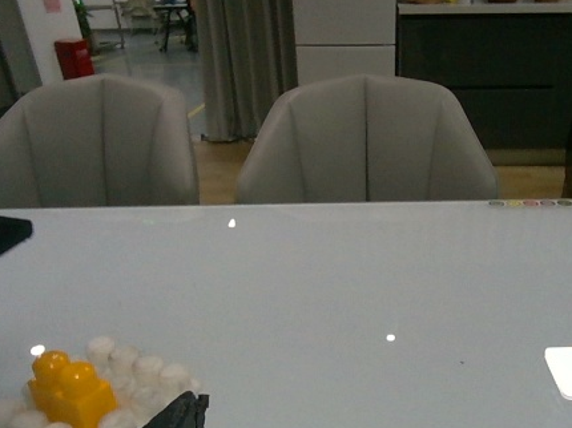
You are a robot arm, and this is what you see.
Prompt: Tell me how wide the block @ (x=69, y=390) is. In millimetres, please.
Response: 67 millimetres

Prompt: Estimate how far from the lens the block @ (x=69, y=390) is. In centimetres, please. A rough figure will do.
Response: 41 centimetres

